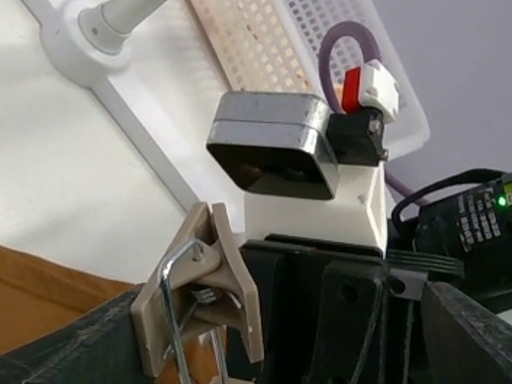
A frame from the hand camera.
pointing line of jaws within 4.6 cm of the metal clip at (202, 258)
Answer:
yes
Guess how far the metal clip at (202, 258) is from the lens. (in cm)
Answer:
That's 14 cm.
